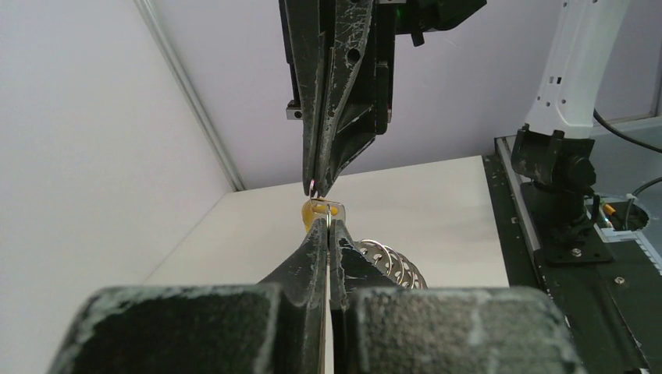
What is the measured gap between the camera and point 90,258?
0.625 metres

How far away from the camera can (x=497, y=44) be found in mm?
675

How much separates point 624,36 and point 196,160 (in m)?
0.968

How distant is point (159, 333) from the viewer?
3.1 cm

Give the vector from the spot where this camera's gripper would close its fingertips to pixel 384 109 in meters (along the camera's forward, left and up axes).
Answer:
(0.083, -0.037, 0.073)

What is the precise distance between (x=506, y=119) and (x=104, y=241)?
0.878 meters

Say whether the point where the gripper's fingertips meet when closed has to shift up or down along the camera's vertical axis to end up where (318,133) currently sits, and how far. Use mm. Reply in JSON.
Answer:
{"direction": "up", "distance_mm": 49}

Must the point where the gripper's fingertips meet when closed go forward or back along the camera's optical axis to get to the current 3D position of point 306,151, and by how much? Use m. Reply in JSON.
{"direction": "forward", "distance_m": 0.039}

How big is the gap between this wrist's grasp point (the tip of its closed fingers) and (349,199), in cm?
60.8

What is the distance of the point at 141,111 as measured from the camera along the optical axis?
75.8 centimetres

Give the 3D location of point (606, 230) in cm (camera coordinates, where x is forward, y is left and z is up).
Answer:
(45.7, -37.4, -5.6)

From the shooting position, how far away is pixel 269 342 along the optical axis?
0.033 meters

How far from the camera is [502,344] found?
0.100 feet

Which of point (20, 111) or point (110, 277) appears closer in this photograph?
point (20, 111)

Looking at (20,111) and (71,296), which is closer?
(20,111)

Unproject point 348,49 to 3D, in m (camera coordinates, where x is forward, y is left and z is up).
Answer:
(0.191, -0.008, 0.080)

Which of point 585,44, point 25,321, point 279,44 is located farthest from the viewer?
point 279,44

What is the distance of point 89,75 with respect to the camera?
65.8 centimetres

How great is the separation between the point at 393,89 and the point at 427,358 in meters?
0.792

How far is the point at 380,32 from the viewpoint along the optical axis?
213 millimetres

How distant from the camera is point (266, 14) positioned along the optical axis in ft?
2.485

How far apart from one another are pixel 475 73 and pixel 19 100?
84.3cm

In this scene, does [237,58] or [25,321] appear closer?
[25,321]

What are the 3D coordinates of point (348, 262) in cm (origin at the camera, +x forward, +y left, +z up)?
(9.5, -0.4, -2.0)

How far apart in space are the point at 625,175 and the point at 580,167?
0.210 meters

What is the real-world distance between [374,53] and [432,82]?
59.1 centimetres

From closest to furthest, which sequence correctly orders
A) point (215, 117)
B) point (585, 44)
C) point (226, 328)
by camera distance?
point (226, 328)
point (585, 44)
point (215, 117)
